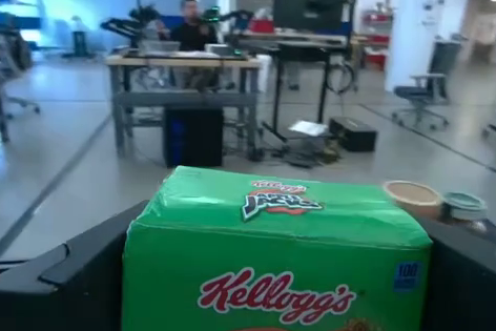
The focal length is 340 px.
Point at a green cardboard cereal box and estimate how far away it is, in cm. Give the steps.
Pixel: (272, 260)
Edges: (124, 254), (429, 254)
Size in pixels = 429 − 124 = 305 px
Real size ≈ 7.0 cm
Distance = focal length × real size ÷ size in pixels = 340 × 7.0 ÷ 305 = 7.8 cm
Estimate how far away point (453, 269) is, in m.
0.074
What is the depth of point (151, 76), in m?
3.214
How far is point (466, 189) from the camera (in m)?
2.581
